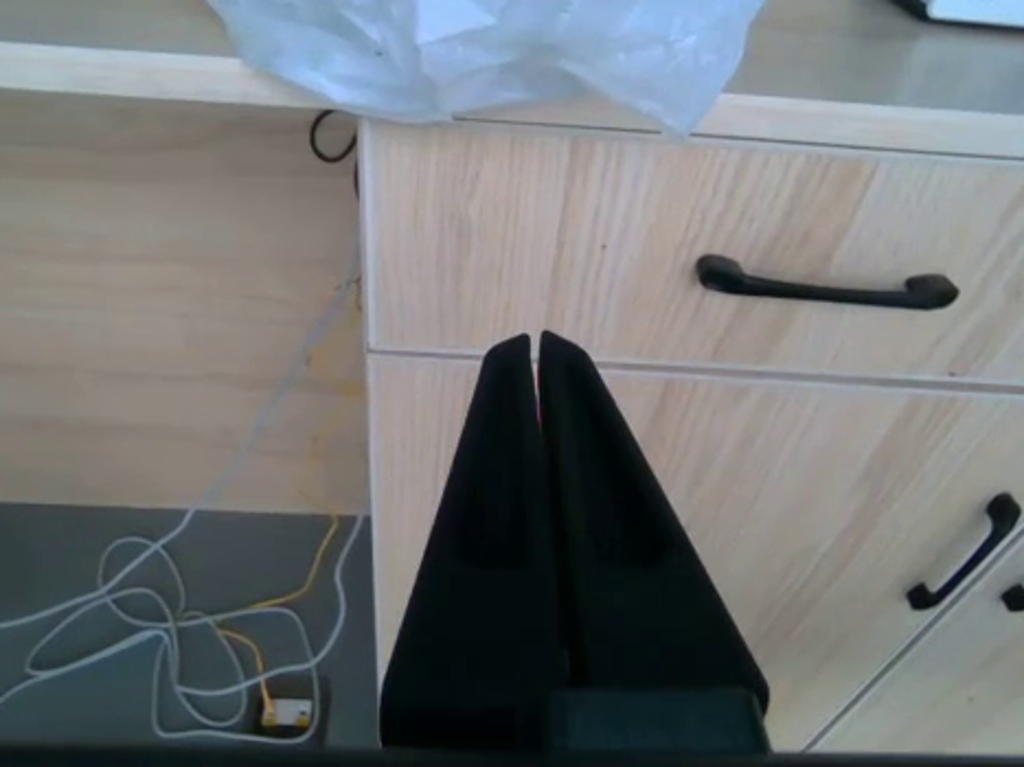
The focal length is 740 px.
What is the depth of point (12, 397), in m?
1.041
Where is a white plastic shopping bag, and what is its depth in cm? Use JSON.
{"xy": [485, 31], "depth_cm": 20.2}
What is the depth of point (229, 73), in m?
0.288
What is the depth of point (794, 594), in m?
0.554
